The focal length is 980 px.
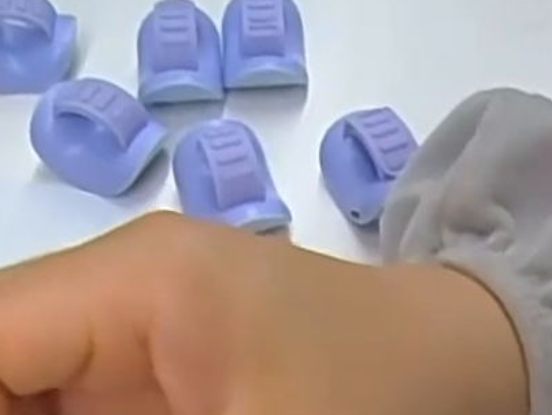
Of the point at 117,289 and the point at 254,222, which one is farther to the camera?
the point at 254,222

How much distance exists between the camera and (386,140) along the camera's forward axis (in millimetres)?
297

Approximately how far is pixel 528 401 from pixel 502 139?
0.06 m

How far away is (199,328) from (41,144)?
0.17m

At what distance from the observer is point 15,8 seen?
1.138ft

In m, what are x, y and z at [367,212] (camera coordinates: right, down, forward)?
(0.028, 0.002, 0.301)

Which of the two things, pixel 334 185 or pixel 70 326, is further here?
pixel 334 185

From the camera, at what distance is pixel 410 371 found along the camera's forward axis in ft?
0.58

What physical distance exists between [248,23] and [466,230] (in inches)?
5.83

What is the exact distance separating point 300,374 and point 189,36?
19.4 centimetres

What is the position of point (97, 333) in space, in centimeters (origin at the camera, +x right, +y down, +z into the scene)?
(-3.1, 2.2, 17.2)

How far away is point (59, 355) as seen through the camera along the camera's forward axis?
0.17 metres

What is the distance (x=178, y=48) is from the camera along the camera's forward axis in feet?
1.10

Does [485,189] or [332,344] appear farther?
[485,189]

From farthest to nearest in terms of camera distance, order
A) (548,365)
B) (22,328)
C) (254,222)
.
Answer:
(254,222)
(548,365)
(22,328)

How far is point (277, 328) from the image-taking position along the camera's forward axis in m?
0.17

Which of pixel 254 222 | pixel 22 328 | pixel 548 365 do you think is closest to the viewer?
pixel 22 328

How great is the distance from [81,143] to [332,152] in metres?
0.08

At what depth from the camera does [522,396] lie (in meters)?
0.20

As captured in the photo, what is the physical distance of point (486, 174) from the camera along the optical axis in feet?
0.72

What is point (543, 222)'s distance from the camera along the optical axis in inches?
8.38

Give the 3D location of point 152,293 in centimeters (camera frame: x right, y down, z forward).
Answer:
(-2.1, 1.5, 17.2)
